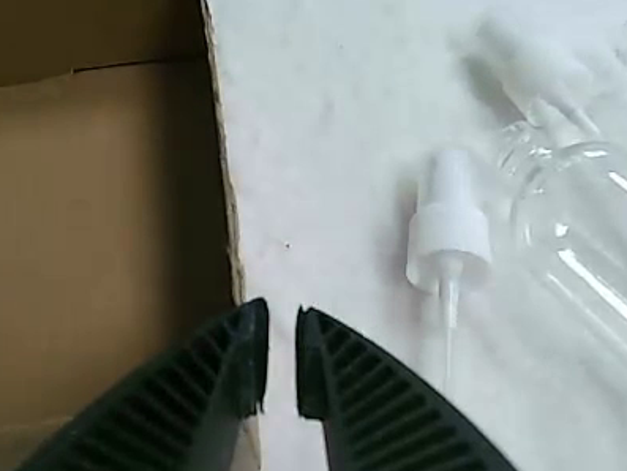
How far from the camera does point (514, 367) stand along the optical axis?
0.202m

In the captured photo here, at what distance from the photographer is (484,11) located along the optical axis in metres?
0.284

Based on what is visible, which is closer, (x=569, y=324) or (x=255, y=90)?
(x=569, y=324)

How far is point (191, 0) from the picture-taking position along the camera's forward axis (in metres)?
0.245

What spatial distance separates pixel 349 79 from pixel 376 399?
17.8 cm

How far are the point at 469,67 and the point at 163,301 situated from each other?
0.142 m

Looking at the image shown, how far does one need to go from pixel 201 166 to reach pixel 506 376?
0.407 feet

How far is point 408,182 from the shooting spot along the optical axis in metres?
0.242

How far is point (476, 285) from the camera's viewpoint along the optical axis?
0.212m

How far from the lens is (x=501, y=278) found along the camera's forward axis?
215 mm

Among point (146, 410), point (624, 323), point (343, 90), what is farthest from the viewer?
point (343, 90)

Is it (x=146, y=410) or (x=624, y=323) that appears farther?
(x=624, y=323)

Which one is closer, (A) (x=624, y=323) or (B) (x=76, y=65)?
(A) (x=624, y=323)

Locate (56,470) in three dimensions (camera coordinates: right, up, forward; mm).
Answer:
(-32, -29, 90)

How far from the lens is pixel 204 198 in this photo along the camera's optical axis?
0.802ft

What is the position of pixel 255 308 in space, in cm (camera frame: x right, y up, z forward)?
(-1.1, -1.4, 13.7)

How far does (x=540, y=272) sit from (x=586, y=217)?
0.024 meters

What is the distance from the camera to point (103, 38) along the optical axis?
0.839 feet

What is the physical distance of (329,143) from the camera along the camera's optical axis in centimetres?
25.1

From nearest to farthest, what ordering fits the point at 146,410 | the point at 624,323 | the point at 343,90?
the point at 146,410, the point at 624,323, the point at 343,90

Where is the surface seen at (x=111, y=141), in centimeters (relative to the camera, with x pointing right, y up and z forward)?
(-7.3, 3.4, 25.6)

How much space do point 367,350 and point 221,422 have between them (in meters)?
0.027

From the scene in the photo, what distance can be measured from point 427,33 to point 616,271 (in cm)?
11.9
